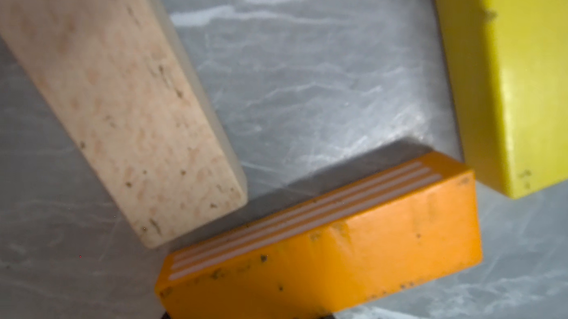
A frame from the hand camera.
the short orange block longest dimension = 86 mm
